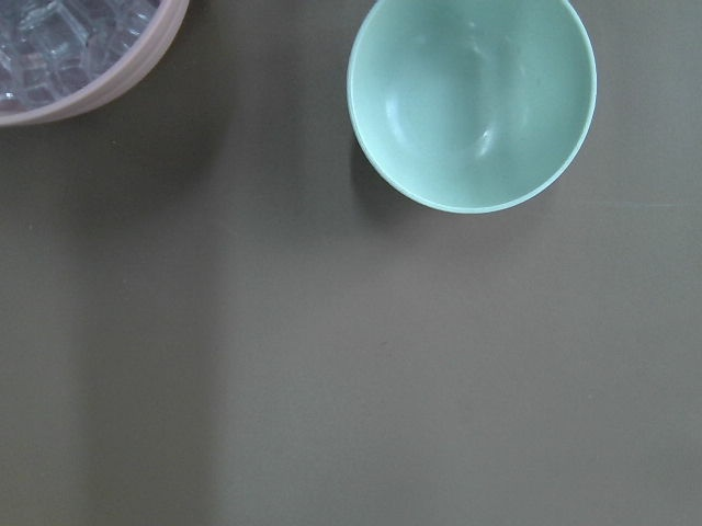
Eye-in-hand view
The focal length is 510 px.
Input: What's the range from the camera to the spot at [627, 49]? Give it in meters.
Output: 0.335 meters
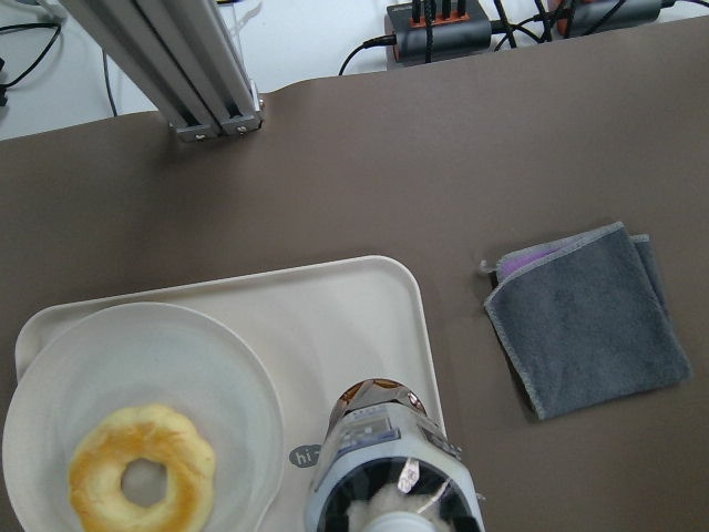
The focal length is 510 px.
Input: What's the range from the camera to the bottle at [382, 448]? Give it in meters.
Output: 0.188 meters
